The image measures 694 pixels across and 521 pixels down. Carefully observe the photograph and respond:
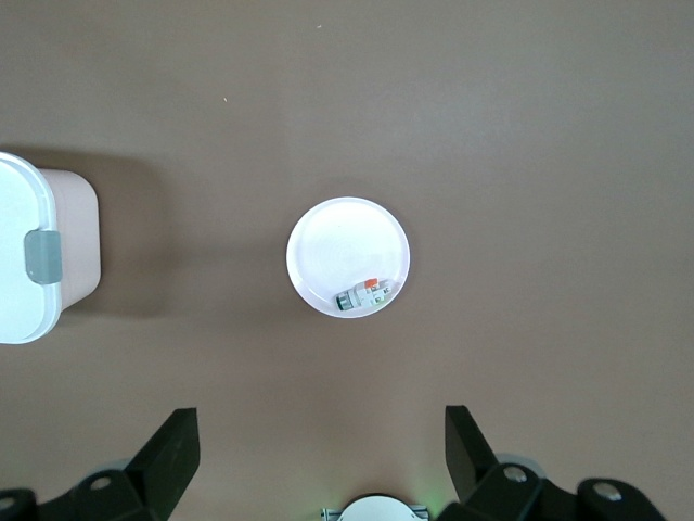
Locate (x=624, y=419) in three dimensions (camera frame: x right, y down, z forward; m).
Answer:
(0.454, 0.260, 0.687)

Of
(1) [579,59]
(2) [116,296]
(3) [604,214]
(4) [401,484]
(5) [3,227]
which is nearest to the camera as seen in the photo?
(5) [3,227]

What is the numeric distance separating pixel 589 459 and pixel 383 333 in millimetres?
418

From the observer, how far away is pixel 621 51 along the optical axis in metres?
0.574

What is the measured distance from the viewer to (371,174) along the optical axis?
62.0cm

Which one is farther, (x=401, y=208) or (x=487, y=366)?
(x=487, y=366)

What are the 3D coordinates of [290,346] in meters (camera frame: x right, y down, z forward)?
(-0.096, 0.137, 0.679)

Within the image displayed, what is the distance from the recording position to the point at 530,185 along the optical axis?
61.5cm

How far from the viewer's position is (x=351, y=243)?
638 mm

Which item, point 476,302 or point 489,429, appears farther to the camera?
point 489,429

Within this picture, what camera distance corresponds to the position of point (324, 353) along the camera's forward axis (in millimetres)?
679

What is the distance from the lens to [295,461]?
0.723 metres

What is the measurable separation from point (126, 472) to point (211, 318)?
0.582 meters

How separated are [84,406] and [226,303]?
32.1 centimetres

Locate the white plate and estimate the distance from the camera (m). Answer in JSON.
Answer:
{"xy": [347, 244], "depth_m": 0.639}

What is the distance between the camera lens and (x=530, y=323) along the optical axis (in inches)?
25.94

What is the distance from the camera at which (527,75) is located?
585 mm

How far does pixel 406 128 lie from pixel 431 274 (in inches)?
8.65
